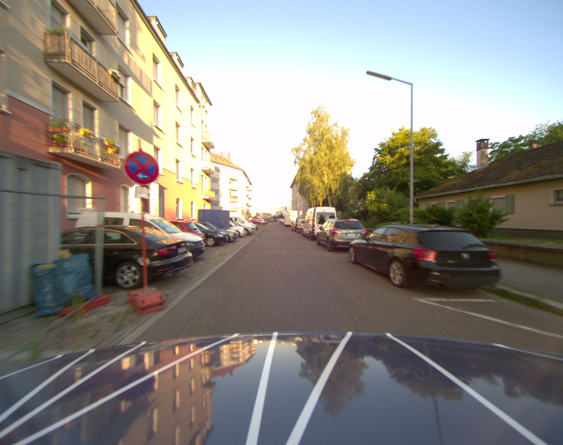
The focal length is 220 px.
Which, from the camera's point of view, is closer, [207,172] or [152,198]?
[152,198]

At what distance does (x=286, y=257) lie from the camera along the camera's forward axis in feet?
31.5

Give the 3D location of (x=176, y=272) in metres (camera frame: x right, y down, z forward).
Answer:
(-2.43, 1.16, 5.00)

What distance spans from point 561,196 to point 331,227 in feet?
41.3

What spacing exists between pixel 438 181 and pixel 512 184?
11.9 metres

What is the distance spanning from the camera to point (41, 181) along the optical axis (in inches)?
144

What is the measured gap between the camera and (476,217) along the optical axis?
38.5ft

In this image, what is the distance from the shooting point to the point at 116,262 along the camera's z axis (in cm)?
459

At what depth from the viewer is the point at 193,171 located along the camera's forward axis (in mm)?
24435

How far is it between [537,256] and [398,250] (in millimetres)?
4539

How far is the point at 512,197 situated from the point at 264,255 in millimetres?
15969

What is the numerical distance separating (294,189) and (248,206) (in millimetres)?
16572

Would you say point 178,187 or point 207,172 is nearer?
point 178,187

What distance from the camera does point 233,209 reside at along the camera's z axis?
188 feet

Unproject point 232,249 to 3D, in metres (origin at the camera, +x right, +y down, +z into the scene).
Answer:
(-2.89, 1.54, 12.62)

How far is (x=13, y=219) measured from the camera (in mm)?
3306

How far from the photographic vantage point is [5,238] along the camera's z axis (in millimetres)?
3164

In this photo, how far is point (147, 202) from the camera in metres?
15.4

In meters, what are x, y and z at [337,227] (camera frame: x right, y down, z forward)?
(2.51, 0.24, 9.89)

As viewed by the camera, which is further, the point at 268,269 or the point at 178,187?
the point at 178,187

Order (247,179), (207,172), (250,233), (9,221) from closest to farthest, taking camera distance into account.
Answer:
(9,221) → (250,233) → (207,172) → (247,179)

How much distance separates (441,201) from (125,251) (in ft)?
76.8

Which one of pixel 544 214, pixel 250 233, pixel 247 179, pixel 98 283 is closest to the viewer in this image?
pixel 98 283
